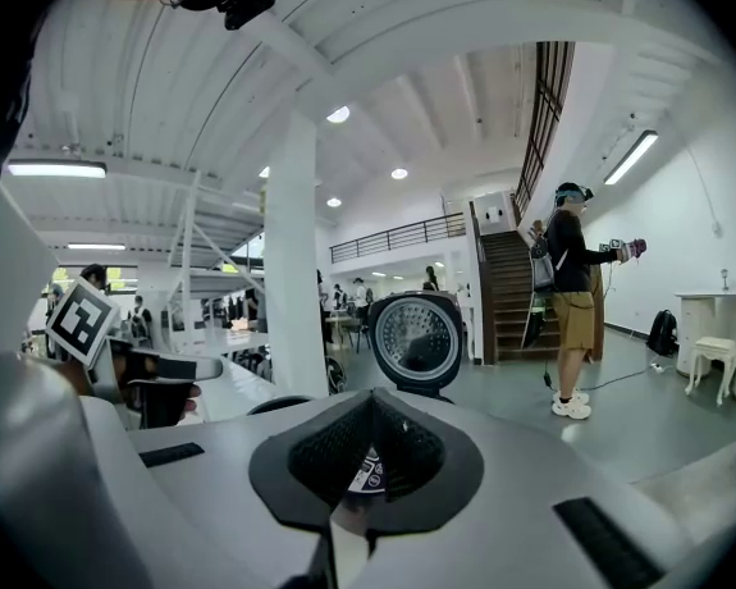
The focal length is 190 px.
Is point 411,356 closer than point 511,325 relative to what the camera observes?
Yes

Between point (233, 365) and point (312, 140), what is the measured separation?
7.354 ft

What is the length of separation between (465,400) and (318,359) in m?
1.439

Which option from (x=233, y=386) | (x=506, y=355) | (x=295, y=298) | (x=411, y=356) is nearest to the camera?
(x=411, y=356)

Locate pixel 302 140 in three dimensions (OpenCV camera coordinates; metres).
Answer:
(-0.464, -1.082, 1.109)

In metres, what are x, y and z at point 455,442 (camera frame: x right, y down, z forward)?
(0.030, 0.052, 0.054)

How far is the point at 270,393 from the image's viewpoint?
1197 millimetres

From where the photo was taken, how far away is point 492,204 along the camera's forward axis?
16.234ft

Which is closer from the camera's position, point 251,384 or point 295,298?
point 295,298

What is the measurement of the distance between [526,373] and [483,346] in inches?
24.03

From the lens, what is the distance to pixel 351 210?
271.36 inches

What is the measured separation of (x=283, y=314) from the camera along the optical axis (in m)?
0.991

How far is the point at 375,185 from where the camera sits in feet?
20.714

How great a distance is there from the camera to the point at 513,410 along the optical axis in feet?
4.115

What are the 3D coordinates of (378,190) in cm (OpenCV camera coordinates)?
(34.7, -369.1, 631.8)

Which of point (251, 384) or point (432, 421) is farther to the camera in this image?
point (251, 384)

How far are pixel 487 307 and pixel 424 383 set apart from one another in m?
2.096

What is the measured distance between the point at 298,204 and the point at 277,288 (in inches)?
21.07

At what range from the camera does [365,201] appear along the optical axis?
6596 mm

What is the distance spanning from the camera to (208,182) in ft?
5.801

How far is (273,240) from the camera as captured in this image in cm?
104.3

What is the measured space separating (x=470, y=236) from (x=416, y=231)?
13.158 feet

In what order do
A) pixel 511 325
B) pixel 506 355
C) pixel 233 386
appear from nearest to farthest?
pixel 233 386 < pixel 506 355 < pixel 511 325
